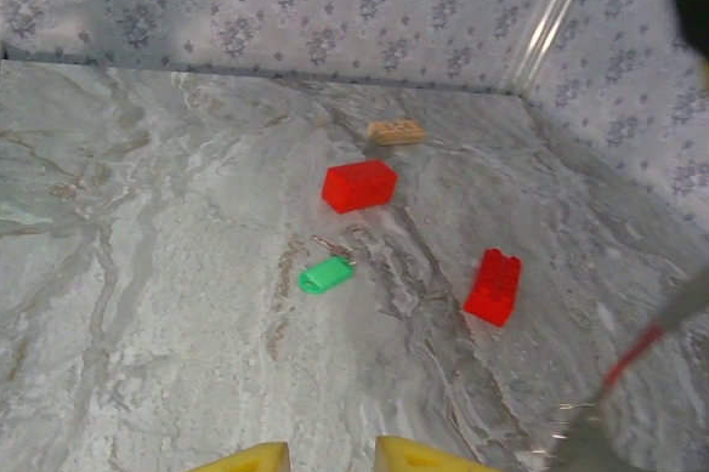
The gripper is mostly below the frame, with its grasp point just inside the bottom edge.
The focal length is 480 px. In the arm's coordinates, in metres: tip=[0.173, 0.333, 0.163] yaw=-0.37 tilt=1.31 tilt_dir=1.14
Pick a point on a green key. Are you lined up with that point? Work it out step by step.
Green key: pixel (324, 276)
Spot straight below the gripper: below the image
Error right in the image: about 0.025 m
Error up in the image: about 0.217 m
Image right, in the arm's axes = (cos(yaw), sin(yaw)) = (cos(-0.37), sin(-0.37)) = (0.932, -0.362)
Image up, in the arm's axes = (-sin(yaw), cos(yaw)) = (0.362, 0.932)
Move = error right * image right + error up * image up = 0.025 * (0.932, -0.362) + 0.217 * (0.362, 0.932) = (0.102, 0.193) m
Goal = tip + move = (0.173, 0.333) + (0.102, 0.193) = (0.275, 0.526) m
Length of the move = sqrt(0.102^2 + 0.193^2) = 0.218 m
Lined up (within 0.02 m)? 0.218 >= 0.02, so no
